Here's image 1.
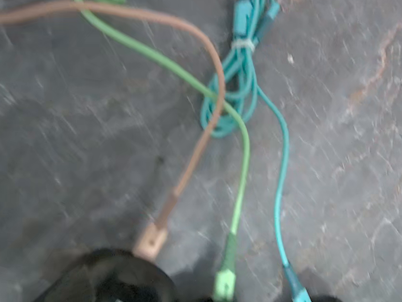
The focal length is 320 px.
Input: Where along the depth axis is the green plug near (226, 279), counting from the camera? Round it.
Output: The range from the camera to the green plug near (226, 279) is 18 cm.
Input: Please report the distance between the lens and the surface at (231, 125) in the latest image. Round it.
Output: The photo places the surface at (231, 125) in the latest image at a depth of 21 cm.
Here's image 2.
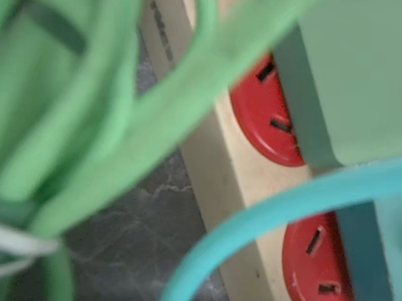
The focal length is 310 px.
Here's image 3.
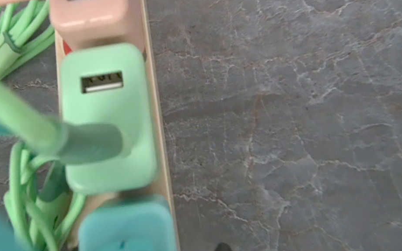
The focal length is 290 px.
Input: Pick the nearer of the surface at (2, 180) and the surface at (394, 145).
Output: Comparing the surface at (2, 180) with the surface at (394, 145), the nearer to the camera is the surface at (2, 180).
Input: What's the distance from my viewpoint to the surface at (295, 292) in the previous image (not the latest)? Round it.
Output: The distance from the camera to the surface at (295, 292) in the previous image (not the latest) is 8 cm.
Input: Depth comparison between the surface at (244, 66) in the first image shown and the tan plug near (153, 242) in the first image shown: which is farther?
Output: In terms of distance to the camera, between the surface at (244, 66) in the first image shown and the tan plug near (153, 242) in the first image shown the larger belongs to the surface at (244, 66) in the first image shown.
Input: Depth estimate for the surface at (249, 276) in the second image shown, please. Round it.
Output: From the lens, the surface at (249, 276) in the second image shown is about 8 cm away.
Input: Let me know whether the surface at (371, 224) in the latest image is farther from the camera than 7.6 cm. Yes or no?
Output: Yes.
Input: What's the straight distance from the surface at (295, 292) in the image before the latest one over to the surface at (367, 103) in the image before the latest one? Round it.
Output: distance from the surface at (295, 292) in the image before the latest one to the surface at (367, 103) in the image before the latest one is roughly 5 cm
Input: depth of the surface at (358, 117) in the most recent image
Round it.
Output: The z-distance from the camera to the surface at (358, 117) in the most recent image is 17 cm.
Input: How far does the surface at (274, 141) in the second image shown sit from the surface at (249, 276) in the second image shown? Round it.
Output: The vector from the surface at (249, 276) in the second image shown to the surface at (274, 141) in the second image shown has a length of 4 cm.
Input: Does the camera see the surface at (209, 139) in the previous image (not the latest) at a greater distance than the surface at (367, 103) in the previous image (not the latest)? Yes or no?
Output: Yes.
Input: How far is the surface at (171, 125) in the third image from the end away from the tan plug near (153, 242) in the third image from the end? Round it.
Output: As the crow flies, the surface at (171, 125) in the third image from the end to the tan plug near (153, 242) in the third image from the end is 6 cm.
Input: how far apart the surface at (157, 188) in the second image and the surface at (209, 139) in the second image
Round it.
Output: The direct distance between the surface at (157, 188) in the second image and the surface at (209, 139) in the second image works out to 2 cm.
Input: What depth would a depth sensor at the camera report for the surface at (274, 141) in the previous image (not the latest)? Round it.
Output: The camera sees the surface at (274, 141) in the previous image (not the latest) at a depth of 8 cm.
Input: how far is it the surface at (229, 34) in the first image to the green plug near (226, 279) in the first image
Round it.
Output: The 3D distance between the surface at (229, 34) in the first image and the green plug near (226, 279) in the first image comes to 14 cm.
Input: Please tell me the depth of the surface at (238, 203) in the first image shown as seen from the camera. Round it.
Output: Measured from the camera, the surface at (238, 203) in the first image shown is 21 cm away.
